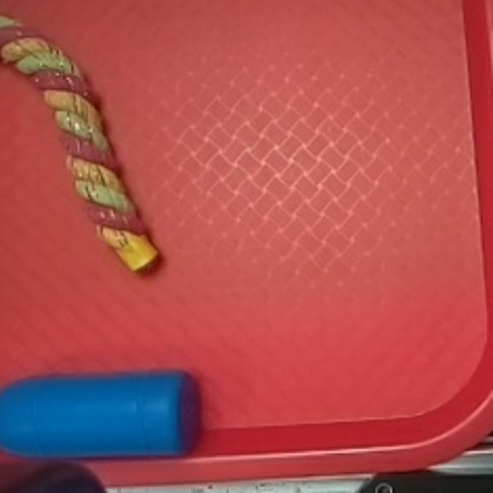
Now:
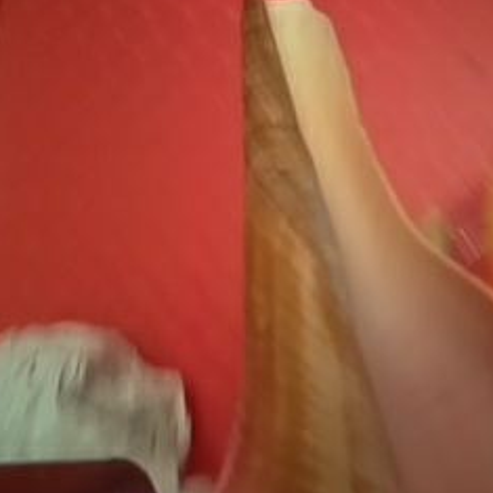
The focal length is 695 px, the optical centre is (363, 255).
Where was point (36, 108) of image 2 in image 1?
out of view
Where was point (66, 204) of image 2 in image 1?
out of view
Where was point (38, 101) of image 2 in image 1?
out of view
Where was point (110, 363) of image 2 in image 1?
out of view
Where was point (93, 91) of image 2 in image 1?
out of view
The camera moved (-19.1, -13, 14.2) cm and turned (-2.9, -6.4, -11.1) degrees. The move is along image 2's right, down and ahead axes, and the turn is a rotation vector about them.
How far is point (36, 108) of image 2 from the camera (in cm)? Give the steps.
In image 1: out of view, so can't triangulate
Estimated depth ≈ 18.1 cm
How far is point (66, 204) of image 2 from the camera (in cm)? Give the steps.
In image 1: out of view, so can't triangulate
Estimated depth ≈ 18.0 cm
